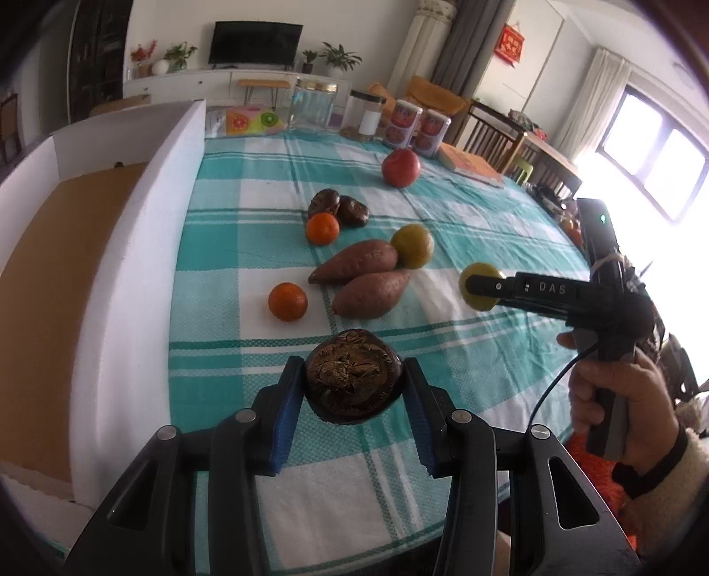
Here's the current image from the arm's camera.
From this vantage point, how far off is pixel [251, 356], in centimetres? 19.5 cm
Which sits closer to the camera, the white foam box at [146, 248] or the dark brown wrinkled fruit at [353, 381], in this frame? the dark brown wrinkled fruit
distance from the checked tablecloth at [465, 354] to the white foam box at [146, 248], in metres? 0.283 m
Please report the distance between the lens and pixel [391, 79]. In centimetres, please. 217.9 cm
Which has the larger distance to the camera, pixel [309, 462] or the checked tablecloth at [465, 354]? the checked tablecloth at [465, 354]
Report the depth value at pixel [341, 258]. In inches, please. 9.7 in
